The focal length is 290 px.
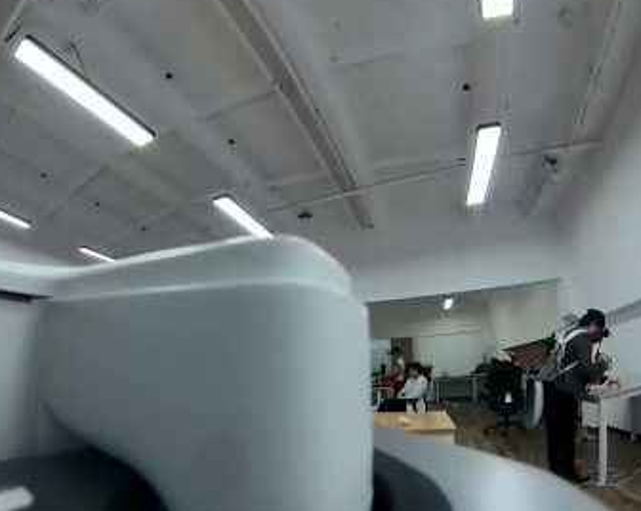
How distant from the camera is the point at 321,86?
2.20m

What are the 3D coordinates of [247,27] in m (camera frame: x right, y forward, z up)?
(-0.475, 1.699, 1.616)

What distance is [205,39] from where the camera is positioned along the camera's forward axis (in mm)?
1853

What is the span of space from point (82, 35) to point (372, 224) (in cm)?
411.2

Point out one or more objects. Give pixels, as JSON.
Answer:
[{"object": "handle", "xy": [206, 399]}]

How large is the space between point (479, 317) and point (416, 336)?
1.25 metres

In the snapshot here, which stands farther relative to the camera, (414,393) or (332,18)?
(414,393)

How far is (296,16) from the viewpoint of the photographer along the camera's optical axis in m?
1.71

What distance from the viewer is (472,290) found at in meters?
3.66

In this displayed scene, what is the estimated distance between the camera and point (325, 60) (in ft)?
6.72

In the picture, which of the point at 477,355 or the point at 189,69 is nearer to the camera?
the point at 189,69

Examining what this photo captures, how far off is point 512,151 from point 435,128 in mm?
978

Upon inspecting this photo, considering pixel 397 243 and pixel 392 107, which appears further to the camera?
pixel 397 243

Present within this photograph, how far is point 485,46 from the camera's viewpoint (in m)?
1.82

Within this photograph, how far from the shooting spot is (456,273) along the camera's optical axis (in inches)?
149.62

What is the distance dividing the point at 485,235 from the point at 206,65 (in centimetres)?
391.2

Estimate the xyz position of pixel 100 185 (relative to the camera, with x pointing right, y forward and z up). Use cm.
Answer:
(-323.5, 351.0, 108.6)

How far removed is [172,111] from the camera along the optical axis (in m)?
2.40
